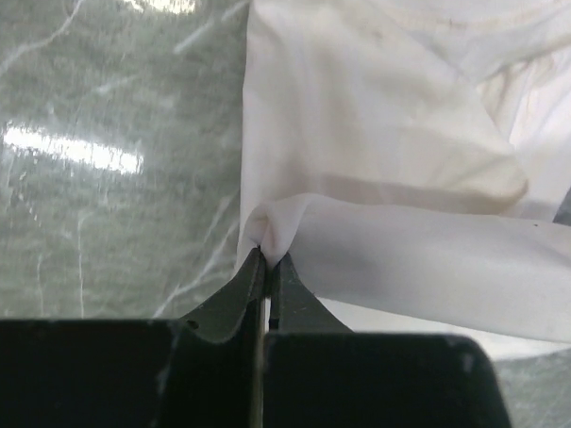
**Question:** Distance from the spot at pixel [225, 49] to the spot at pixel [273, 258], in millimetres? Leave out the unit.
**Answer:** 121

**Question:** Distance from the spot at pixel [150, 187] to the spot at pixel [201, 8], in millimetres? Leave out the unit.
**Answer:** 99

**Question:** Distance from the spot at pixel [437, 193] to the spot at pixel [120, 19], in millimetres? Leave out the unit.
**Answer:** 210

**Question:** How much distance separates the camera from the spot at pixel [120, 19], in millimetres? Leave out the unit.
**Answer:** 177

**Question:** For this image, determine the depth of the spot at pixel [273, 258]. Measure in millimetres. Leave out the unit.
**Answer:** 133

**Question:** i need the depth for the spot at pixel [485, 0]
Measure in millimetres. Leave out the unit.
**Answer:** 209

